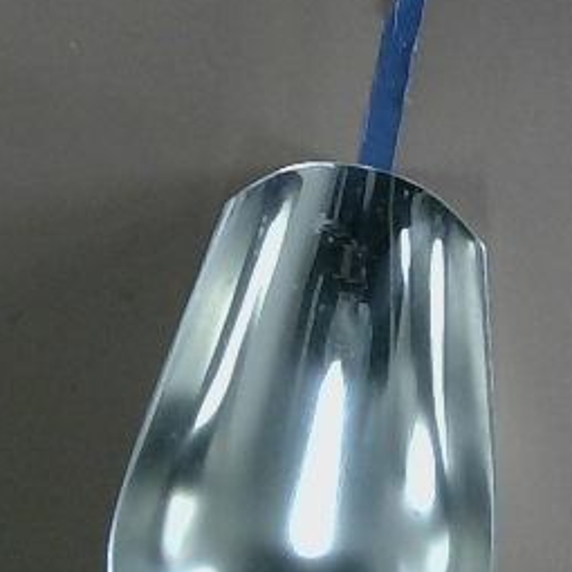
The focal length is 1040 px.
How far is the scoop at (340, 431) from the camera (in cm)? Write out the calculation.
Actual size: about 9.4 cm
Endpoints: (140, 431), (492, 431)
Apparent size = 492 - 140 = 352 px
Distance from the camera = focal length * actual size / apparent size = 1040 * 9.4 / 352 = 27.8 cm
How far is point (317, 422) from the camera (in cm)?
27.5
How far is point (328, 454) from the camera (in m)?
0.274
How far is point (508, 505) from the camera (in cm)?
30.5
